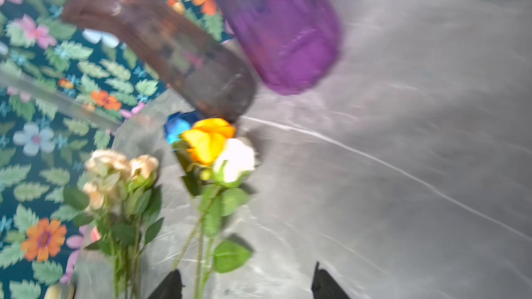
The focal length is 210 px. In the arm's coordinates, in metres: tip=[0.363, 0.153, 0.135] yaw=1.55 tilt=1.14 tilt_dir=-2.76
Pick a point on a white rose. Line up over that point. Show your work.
White rose: at (237, 154)
Where the gripper would land: (337, 284)
Offset right in the image: about -0.073 m
Offset up in the image: about 0.127 m
Image right, in the arm's axes = (cos(yaw), sin(yaw)) = (cos(1.55), sin(1.55)) = (0.021, 1.000)
Image up, in the arm's axes = (-sin(yaw), cos(yaw)) = (-1.000, 0.021)
Move = offset right * image right + offset up * image up = -0.073 * (0.021, 1.000) + 0.127 * (-1.000, 0.021) = (-0.129, -0.070) m
New position = tip + move = (0.363, 0.153) + (-0.129, -0.070) = (0.234, 0.083) m
Length of the move = sqrt((-0.129)^2 + (-0.070)^2) = 0.147 m
Lined up to begin with (within 0.02 m)? 0.147 >= 0.02, so no
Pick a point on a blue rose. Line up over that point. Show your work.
Blue rose: at (181, 122)
Where the gripper would land: (337, 284)
Offset right in the image: about -0.171 m
Offset up in the image: about 0.210 m
Image right, in the arm's axes = (cos(yaw), sin(yaw)) = (cos(1.55), sin(1.55)) = (0.021, 1.000)
Image up, in the arm's axes = (-sin(yaw), cos(yaw)) = (-1.000, 0.021)
Move = offset right * image right + offset up * image up = -0.171 * (0.021, 1.000) + 0.210 * (-1.000, 0.021) = (-0.214, -0.167) m
New position = tip + move = (0.363, 0.153) + (-0.214, -0.167) = (0.149, -0.014) m
Length of the move = sqrt((-0.214)^2 + (-0.167)^2) = 0.271 m
Lined up to begin with (within 0.02 m)? 0.271 >= 0.02, so no
